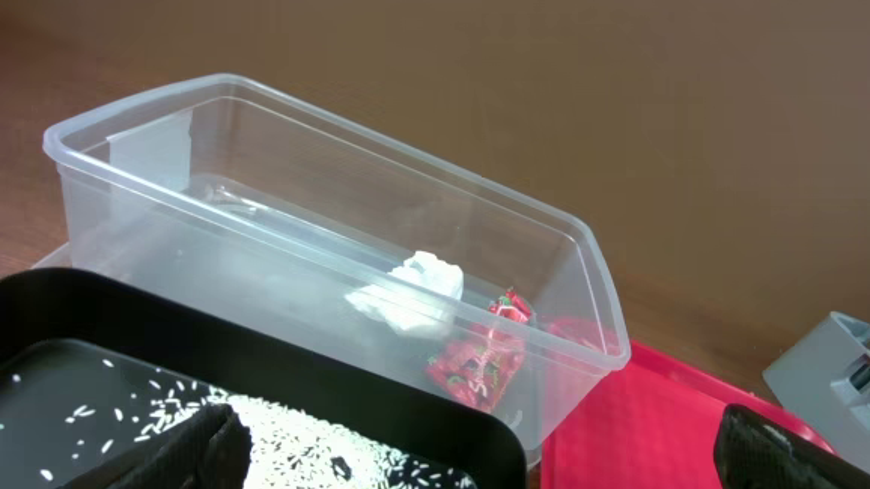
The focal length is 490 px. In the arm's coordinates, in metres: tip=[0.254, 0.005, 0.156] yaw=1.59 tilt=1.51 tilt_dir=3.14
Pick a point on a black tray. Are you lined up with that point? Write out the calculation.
Black tray: at (79, 321)
Where the gripper would land if it went straight down: below the picture
Offset right in the picture ≈ -0.163 m
Offset up in the picture ≈ 0.137 m
Picture right, in the arm's axes = (cos(yaw), sin(yaw)) = (cos(1.59), sin(1.59)) = (-0.019, 1.000)
Picture up, in the arm's axes = (-sin(yaw), cos(yaw)) = (-1.000, -0.019)
Move = offset right × picture right + offset up × picture up = -0.163 × (-0.019, 1.000) + 0.137 × (-1.000, -0.019) = (-0.134, -0.166) m
New position = tip + move = (0.254, 0.005) + (-0.134, -0.166) = (0.120, -0.161) m
Length of the move = √((-0.134)² + (-0.166)²) = 0.213 m
Lined up (within 0.02 m)? 0.213 ≥ 0.02, so no
